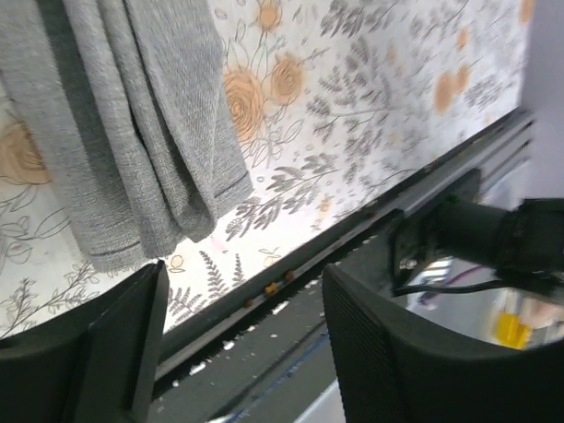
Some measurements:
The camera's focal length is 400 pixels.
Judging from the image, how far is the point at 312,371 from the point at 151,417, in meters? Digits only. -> 0.151
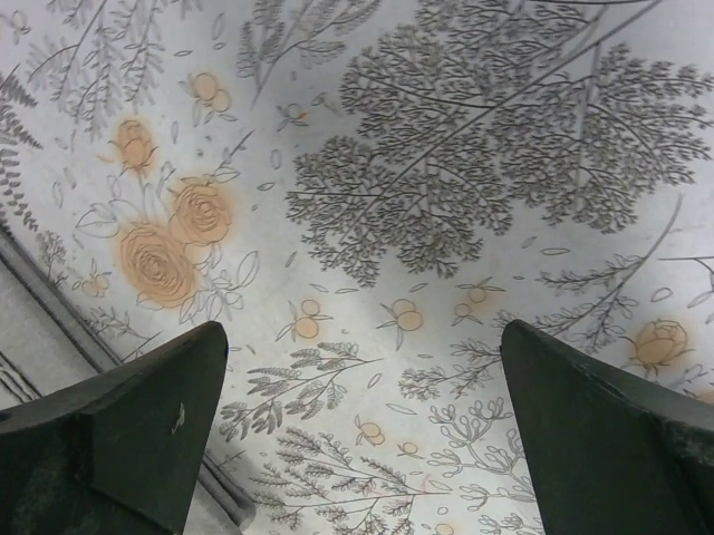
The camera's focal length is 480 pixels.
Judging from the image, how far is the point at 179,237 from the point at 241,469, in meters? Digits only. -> 0.139
